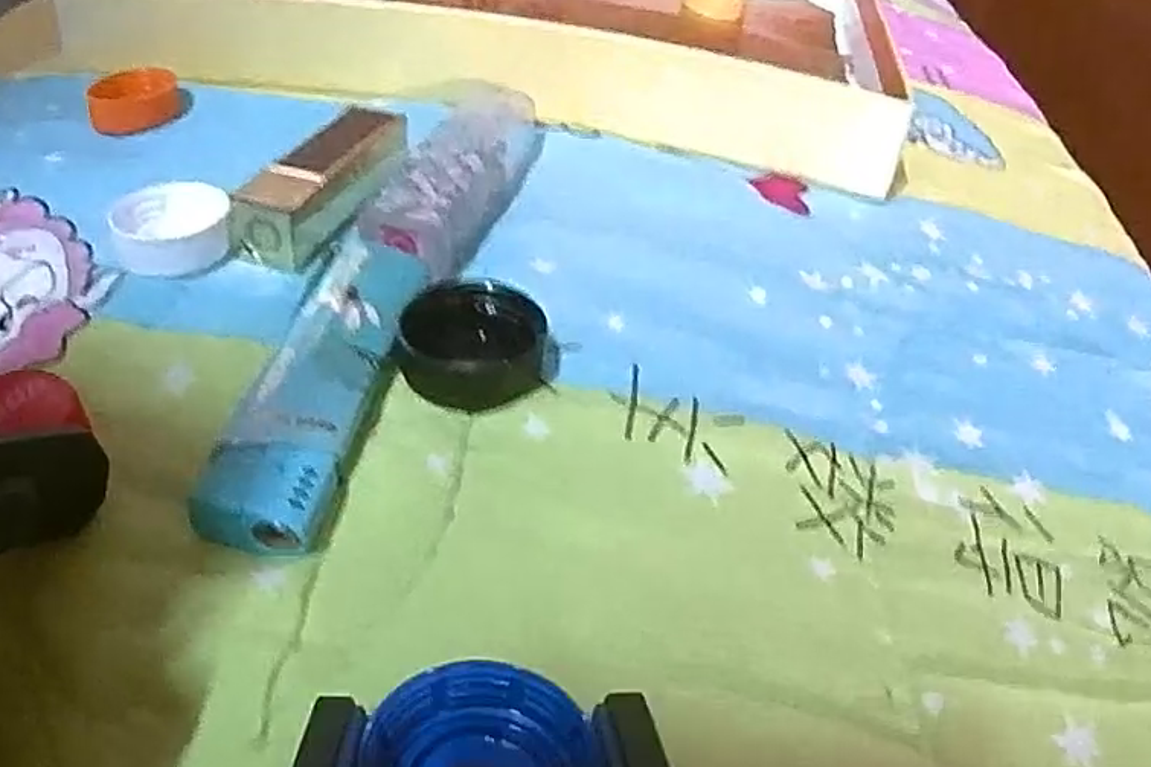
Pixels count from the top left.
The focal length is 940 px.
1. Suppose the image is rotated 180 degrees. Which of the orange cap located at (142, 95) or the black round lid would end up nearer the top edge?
The black round lid.
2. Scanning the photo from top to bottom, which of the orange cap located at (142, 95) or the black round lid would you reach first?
The orange cap.
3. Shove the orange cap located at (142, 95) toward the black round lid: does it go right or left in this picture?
Right.
